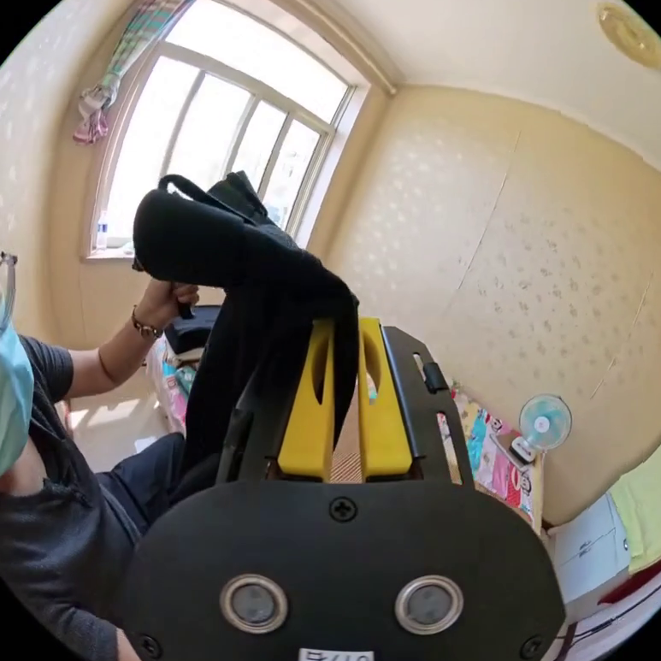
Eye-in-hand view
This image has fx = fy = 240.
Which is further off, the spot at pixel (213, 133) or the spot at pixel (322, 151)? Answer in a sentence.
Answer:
The farther one is the spot at pixel (322, 151).
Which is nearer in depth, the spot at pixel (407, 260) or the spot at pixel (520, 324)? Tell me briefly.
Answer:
The spot at pixel (520, 324), it seems.
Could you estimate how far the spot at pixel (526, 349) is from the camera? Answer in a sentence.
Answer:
That's 154 centimeters.
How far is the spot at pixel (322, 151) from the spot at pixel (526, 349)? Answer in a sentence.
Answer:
My estimate is 276 centimeters.
